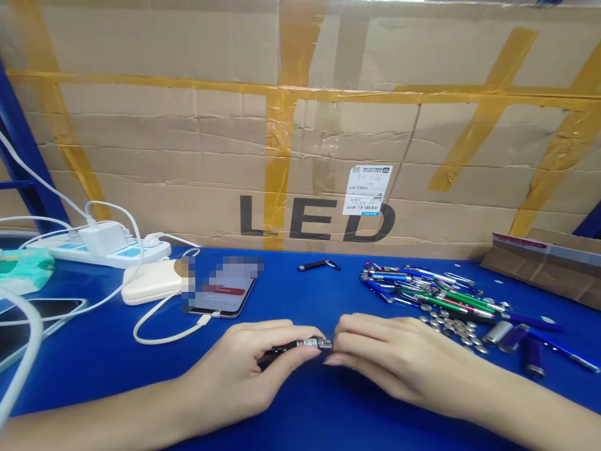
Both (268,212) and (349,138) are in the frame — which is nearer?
(349,138)

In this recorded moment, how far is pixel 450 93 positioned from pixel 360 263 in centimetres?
41.0

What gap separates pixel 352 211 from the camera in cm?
42.5

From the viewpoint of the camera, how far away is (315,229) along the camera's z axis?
442 mm

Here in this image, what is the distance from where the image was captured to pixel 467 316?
285mm

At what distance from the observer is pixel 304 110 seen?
0.334 m

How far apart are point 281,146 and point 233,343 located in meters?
0.370

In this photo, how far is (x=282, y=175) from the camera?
38.1cm

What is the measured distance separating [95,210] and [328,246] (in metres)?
0.524

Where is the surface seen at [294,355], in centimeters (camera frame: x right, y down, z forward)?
(-0.5, 13.3, 15.2)

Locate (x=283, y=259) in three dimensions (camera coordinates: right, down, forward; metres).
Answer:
(-0.039, 0.097, 0.426)

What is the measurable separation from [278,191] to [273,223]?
0.093 m

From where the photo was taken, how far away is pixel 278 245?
45.6cm

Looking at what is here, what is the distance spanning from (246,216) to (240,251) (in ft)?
0.352

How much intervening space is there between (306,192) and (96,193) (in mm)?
426

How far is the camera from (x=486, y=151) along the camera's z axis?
37.8 cm

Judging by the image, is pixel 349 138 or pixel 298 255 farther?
pixel 298 255

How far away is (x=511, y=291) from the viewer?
376mm

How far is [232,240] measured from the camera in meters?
0.444

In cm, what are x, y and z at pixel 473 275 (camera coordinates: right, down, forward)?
(34.3, 13.2, 42.6)
